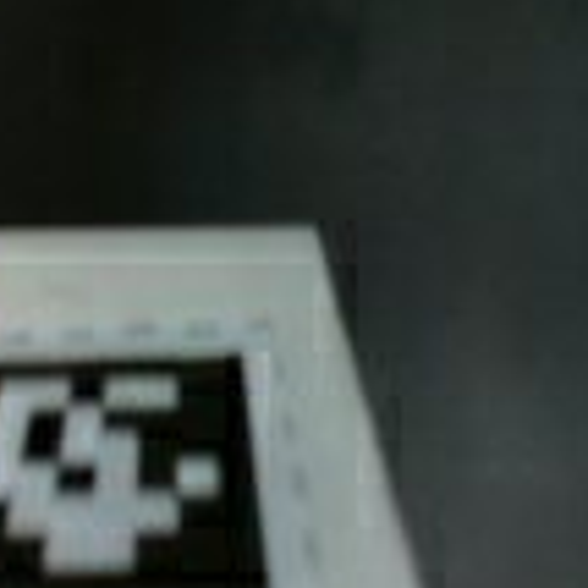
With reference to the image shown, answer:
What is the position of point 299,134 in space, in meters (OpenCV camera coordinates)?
(0.001, -0.013, 0.126)

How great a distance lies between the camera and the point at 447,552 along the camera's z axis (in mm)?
141

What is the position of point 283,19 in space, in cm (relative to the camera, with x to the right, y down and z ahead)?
(-0.2, -2.1, 12.3)

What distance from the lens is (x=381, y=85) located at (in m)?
0.126

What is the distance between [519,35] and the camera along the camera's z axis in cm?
12.7

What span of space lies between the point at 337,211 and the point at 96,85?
0.036 meters

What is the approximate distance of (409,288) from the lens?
0.434 feet

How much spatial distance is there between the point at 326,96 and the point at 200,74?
0.018 meters

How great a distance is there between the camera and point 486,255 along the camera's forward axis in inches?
5.21

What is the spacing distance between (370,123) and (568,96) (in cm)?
2.8

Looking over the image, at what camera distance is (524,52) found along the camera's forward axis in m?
0.127

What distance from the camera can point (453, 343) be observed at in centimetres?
13.4

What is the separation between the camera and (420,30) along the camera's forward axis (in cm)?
12.5

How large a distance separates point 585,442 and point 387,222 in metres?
0.037

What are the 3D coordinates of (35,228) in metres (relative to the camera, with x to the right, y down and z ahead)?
(-0.038, -0.006, 0.125)

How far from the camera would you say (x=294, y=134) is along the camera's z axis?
126 mm
